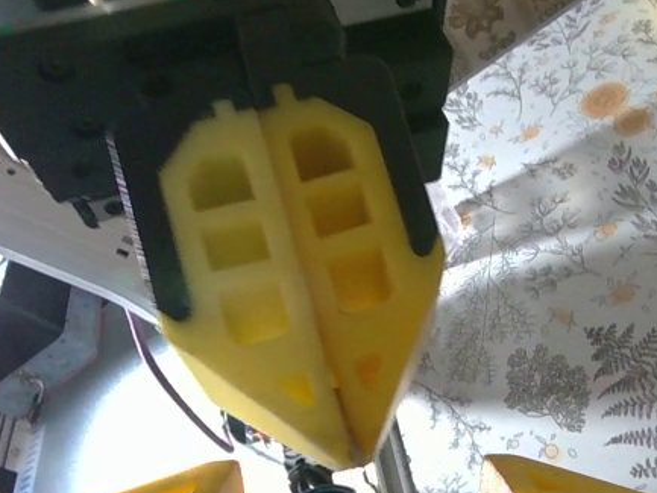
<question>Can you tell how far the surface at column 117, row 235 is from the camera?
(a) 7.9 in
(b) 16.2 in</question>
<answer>b</answer>
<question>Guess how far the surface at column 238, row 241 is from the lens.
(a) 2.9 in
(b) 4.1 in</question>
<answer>b</answer>
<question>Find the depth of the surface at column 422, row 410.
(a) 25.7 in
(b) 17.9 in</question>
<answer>b</answer>
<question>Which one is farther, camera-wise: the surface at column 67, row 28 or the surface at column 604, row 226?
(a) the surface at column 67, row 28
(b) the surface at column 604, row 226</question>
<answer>b</answer>
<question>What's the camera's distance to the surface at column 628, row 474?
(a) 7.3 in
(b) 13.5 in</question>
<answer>b</answer>
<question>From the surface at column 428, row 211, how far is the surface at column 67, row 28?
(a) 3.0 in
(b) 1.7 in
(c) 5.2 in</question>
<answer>a</answer>
